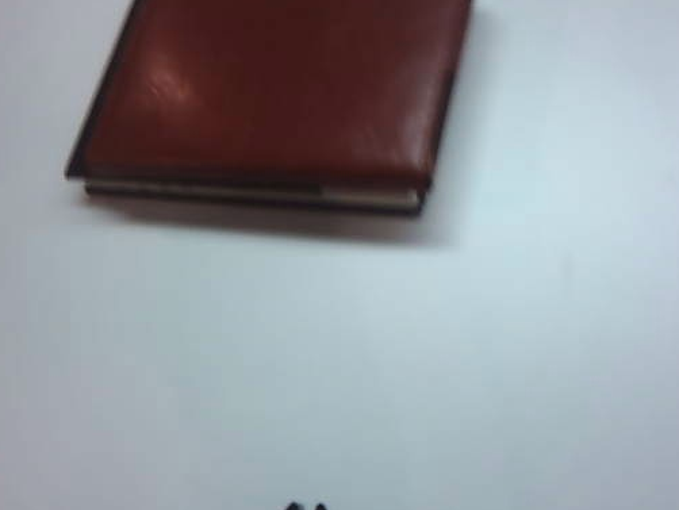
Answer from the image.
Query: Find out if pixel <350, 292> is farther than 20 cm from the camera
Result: Yes.
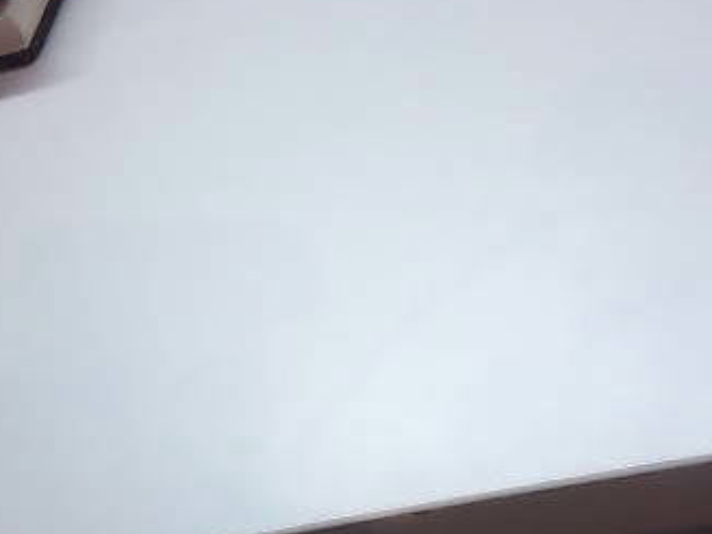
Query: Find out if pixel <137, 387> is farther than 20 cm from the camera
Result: Yes.
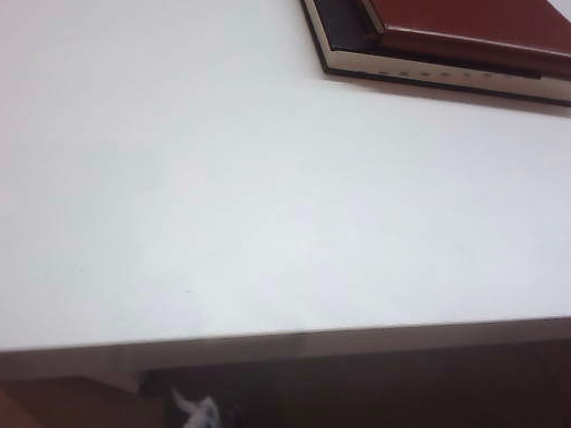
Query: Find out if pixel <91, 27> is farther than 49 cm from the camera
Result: No.
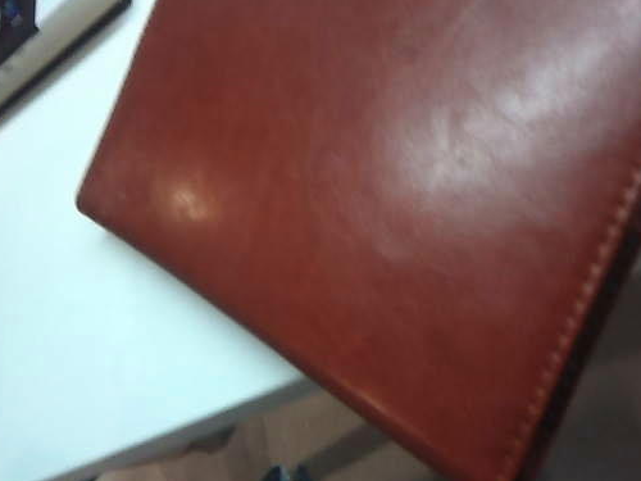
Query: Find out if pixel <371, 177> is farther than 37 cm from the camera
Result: No.
